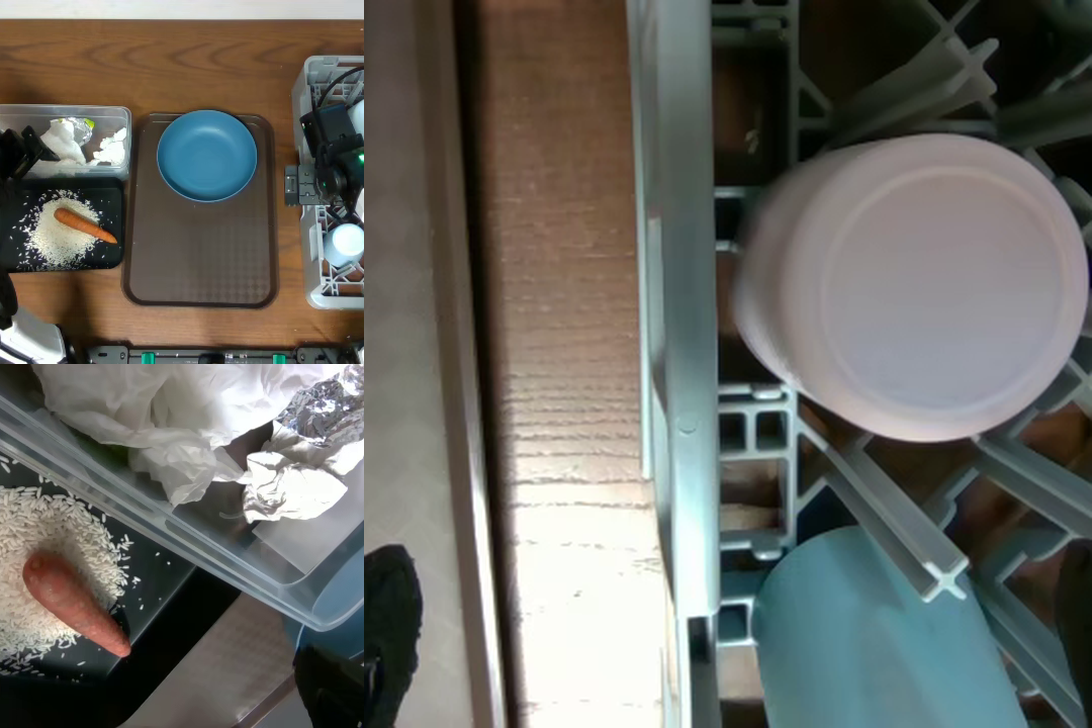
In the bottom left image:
Depth reading at the foil scrap at column 335, row 399 in centimeters? Number only.
15.8
What's the distance to the orange carrot at column 73, row 603 from the camera position in centimeters? Number only.
18.6
What is the distance between the foil scrap at column 335, row 399 and the orange carrot at column 73, row 603, measured point to point in centimeters? Number only.
16.9
How long would a straight line from the spot at column 39, row 440 to the spot at column 228, row 635 be in centimeters? Number only.
27.0
Tell me how far into the scene the spot at column 176, row 666 sits, measured from the camera. Use centimeters. Number only.
25.6
Camera-to-spot at column 192, row 500 range in centimeters? Number only.
17.1
